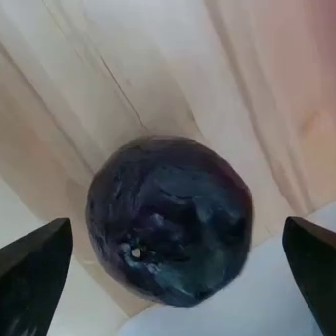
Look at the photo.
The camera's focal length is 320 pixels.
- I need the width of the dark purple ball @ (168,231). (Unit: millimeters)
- About 63 millimeters.
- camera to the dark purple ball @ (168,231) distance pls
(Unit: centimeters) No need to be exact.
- About 10 centimeters.
